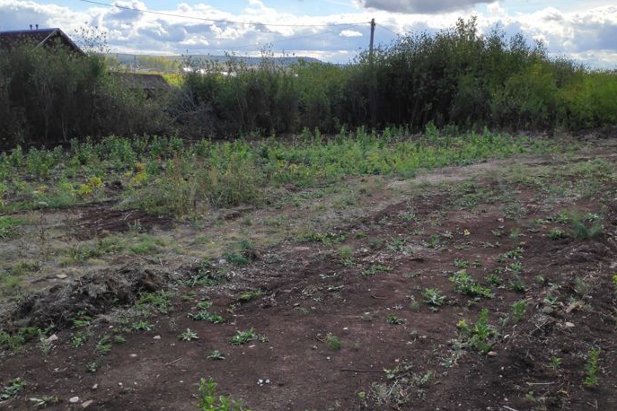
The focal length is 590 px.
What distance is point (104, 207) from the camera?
7074mm

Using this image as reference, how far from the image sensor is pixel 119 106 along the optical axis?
13.3 meters

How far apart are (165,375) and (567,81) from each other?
15542mm

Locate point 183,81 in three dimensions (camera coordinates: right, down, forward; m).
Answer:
(-3.19, -3.19, 15.08)

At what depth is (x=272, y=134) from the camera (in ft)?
46.9

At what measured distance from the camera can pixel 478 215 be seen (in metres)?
6.17

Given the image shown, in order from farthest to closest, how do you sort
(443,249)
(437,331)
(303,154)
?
(303,154)
(443,249)
(437,331)

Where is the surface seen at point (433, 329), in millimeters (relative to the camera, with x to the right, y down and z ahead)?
(769, 765, 3591)

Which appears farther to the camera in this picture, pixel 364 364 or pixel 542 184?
pixel 542 184

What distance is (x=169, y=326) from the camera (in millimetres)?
3796

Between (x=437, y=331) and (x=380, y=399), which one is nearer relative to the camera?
(x=380, y=399)

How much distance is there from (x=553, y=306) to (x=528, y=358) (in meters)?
0.71

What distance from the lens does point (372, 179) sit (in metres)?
8.41

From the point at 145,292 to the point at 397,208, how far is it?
3.26m

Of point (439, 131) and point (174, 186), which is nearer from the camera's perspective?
point (174, 186)

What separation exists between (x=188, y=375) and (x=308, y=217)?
332 centimetres

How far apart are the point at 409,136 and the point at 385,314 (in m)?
10.4

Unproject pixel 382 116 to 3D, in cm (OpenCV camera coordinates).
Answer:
(210, -255, 1660)

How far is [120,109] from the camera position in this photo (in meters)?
13.3

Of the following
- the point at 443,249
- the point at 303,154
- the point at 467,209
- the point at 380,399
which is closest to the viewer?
the point at 380,399

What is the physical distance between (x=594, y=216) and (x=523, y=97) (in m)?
9.41

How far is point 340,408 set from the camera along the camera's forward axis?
284 cm

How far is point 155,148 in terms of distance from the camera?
11.3 meters
